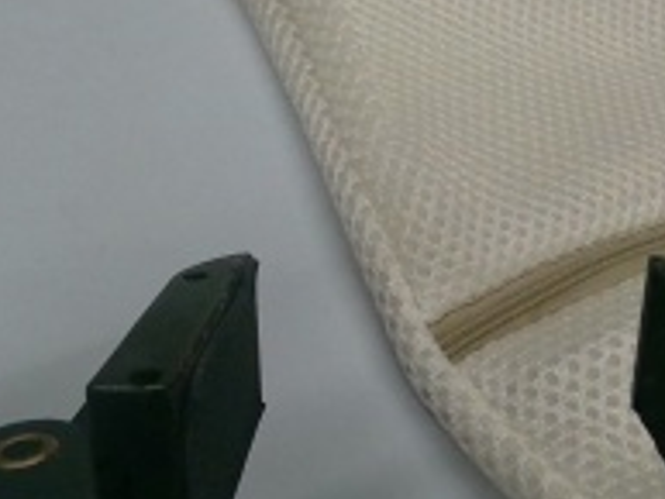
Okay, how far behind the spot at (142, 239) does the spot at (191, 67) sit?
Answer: 2.7 centimetres
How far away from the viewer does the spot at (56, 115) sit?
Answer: 17.5 centimetres
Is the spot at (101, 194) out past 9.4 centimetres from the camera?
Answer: yes
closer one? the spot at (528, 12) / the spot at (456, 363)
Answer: the spot at (456, 363)
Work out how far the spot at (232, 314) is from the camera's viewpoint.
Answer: 9.0 centimetres
